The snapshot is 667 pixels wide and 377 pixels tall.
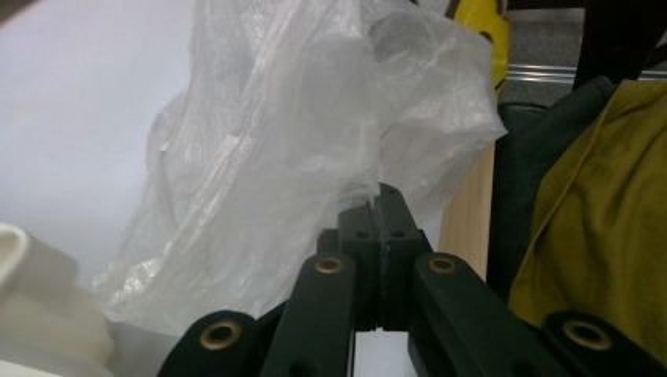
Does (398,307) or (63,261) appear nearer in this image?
(398,307)

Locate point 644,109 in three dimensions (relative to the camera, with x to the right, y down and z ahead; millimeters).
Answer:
(265, -68, 289)

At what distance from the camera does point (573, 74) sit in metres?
1.082

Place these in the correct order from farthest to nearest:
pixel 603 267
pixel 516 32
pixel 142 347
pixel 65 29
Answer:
pixel 516 32
pixel 65 29
pixel 603 267
pixel 142 347

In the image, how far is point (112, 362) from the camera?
0.173 meters

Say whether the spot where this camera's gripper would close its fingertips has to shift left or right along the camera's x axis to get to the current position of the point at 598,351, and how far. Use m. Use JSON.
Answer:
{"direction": "right", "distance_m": 0.031}

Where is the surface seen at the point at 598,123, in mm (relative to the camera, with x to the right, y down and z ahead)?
(212, -52, 271)

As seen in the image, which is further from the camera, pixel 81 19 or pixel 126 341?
pixel 81 19

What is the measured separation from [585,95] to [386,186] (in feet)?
0.966

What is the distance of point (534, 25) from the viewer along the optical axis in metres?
1.241

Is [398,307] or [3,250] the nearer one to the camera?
[398,307]

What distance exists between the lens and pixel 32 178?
0.251 metres

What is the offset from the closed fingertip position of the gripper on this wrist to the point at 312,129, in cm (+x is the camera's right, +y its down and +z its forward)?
(-1.7, -2.7, -0.1)

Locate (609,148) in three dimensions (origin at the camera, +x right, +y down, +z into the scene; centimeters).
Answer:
(21.6, -3.2, 26.6)

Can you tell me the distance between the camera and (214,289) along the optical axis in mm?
141

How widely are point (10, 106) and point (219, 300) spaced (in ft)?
1.038

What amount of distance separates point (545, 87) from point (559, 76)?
3.02 inches

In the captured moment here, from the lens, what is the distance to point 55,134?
0.276 meters

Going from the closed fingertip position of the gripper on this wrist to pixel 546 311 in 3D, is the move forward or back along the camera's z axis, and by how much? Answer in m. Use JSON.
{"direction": "forward", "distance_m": 0.109}

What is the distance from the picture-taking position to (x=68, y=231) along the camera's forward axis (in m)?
0.220

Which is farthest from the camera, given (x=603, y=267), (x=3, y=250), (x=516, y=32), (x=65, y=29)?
(x=516, y=32)

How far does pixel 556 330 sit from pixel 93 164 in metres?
0.294

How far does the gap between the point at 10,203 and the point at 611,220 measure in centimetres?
41.6

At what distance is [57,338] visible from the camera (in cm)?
12.4

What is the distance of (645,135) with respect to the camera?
0.850 feet

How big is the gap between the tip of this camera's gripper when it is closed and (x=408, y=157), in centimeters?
3.4

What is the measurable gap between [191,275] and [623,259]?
0.817 feet
